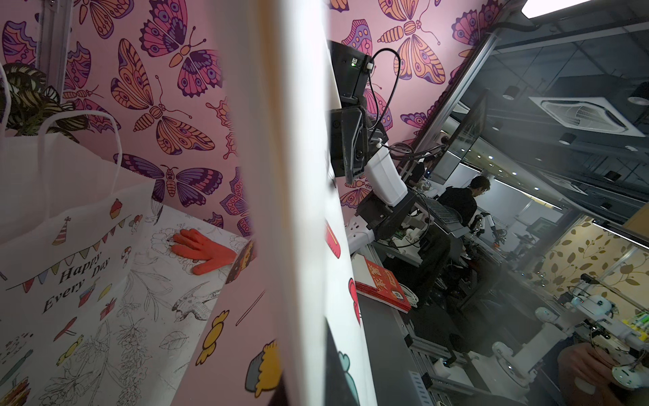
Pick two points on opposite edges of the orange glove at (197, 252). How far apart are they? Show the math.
Real size ≈ 14.4 cm
Opposite edges: (174, 239), (221, 266)
Size in the image = sqrt((221 - 174)^2 + (266 - 239)^2) = 54 px
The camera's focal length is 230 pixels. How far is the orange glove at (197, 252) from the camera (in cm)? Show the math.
Depth = focal length * real size / size in the image = 230 * 14.4 / 54 = 61.3 cm
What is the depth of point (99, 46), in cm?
58.0
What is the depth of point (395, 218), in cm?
51.6
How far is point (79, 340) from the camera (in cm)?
35.0
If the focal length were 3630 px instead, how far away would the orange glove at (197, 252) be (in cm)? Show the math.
Depth = focal length * real size / size in the image = 3630 * 14.4 / 54 = 968.0 cm
